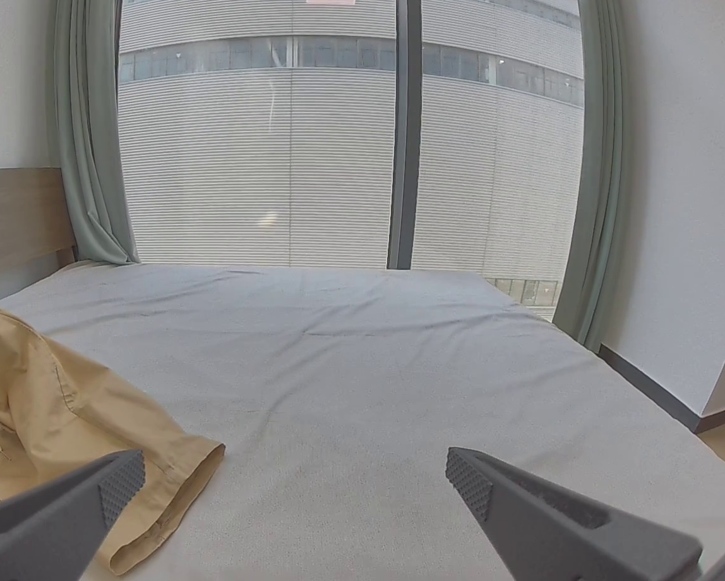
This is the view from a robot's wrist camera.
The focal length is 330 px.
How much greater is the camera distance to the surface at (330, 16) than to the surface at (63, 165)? 0.27 m
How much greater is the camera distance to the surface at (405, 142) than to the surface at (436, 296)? 0.21 m
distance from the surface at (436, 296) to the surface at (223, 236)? 1.01 m
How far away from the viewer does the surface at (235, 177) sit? 1.41 m
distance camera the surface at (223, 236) 1.47 m
